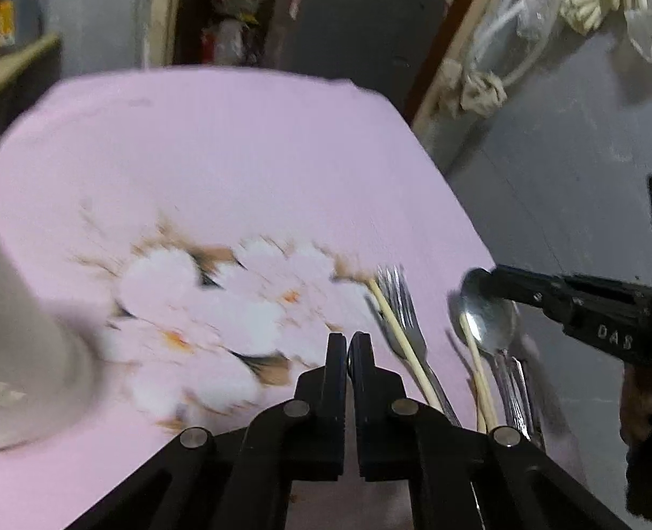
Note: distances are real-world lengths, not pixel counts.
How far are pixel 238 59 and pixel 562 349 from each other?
168.4 centimetres

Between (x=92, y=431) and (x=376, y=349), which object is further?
(x=376, y=349)

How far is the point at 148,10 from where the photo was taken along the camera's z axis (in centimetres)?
43.5

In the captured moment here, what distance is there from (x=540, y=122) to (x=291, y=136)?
25.01 inches

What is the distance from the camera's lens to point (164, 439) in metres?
0.126

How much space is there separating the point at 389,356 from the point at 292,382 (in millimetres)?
62

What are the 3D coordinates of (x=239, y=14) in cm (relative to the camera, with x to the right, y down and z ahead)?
(-48.3, -130.6, 132.3)

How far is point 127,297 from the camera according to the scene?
16.3 centimetres

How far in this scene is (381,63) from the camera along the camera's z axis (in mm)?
999

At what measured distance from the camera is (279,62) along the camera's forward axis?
1.050 m

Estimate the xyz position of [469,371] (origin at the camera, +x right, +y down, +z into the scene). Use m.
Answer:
(0.093, 0.070, 0.193)

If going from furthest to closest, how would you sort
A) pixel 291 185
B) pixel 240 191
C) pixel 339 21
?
1. pixel 339 21
2. pixel 291 185
3. pixel 240 191

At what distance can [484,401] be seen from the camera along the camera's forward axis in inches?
6.67

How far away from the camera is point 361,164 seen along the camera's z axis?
0.975ft

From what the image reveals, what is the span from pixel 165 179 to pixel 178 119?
8.2cm

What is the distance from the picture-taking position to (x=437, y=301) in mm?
226

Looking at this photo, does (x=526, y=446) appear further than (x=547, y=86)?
No

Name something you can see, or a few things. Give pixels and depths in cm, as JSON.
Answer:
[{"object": "silver spoon", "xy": [487, 314], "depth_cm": 20.1}]
